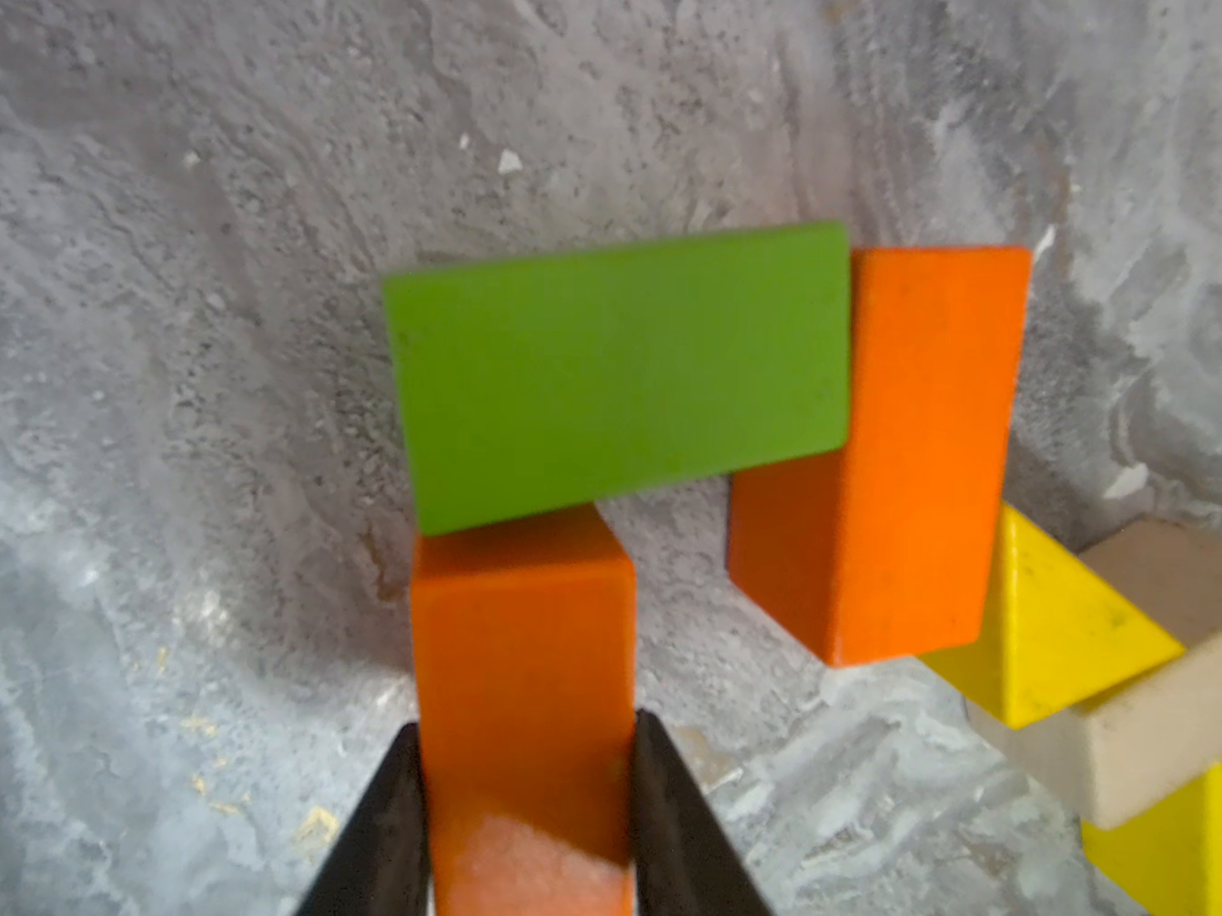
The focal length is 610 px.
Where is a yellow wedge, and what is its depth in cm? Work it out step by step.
Position in the image: (1042, 621)
Endpoints: (987, 711), (1095, 576)
Span in the image = √((1095 - 987)² + (711 - 576)²) = 173 px
Physical span ≈ 2.8 cm
Distance from the camera = focal length × physical span / span in the image = 610 × 2.8 / 173 = 9.9 cm
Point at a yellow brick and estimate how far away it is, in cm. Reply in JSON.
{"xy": [1212, 829], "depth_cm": 12.7}
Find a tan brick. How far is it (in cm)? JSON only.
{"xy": [1189, 666], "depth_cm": 11.3}
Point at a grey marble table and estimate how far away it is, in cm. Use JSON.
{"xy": [50, 307], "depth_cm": 8.4}
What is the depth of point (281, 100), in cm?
8.6
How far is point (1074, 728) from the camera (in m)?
0.112
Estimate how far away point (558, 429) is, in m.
0.075
